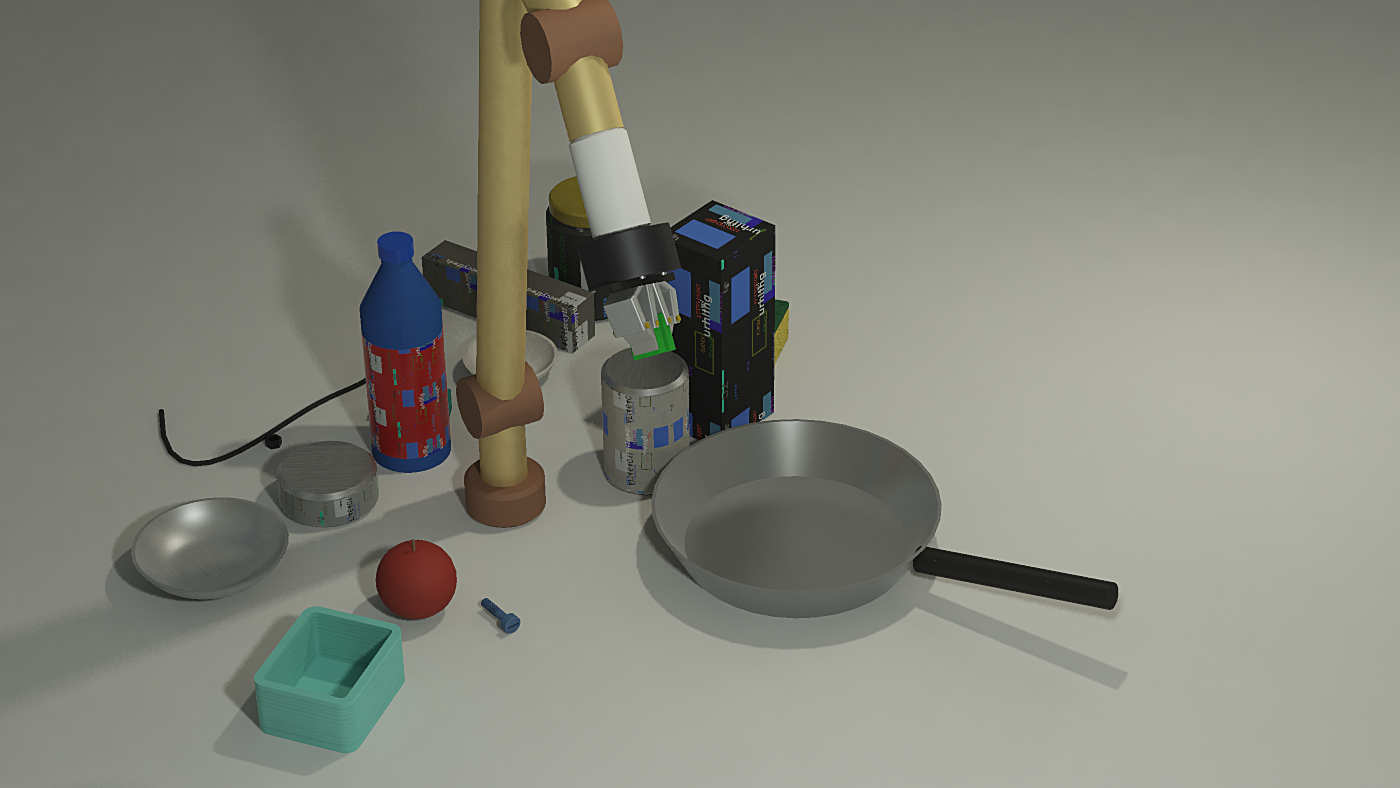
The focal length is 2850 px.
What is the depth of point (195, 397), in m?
2.566
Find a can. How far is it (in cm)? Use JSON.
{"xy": [327, 483], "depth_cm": 239.7}
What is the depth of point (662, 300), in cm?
203.6
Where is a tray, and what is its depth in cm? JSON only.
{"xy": [330, 679], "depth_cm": 223.7}
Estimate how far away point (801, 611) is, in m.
2.289
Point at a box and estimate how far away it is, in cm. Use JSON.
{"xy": [545, 302], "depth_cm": 260.6}
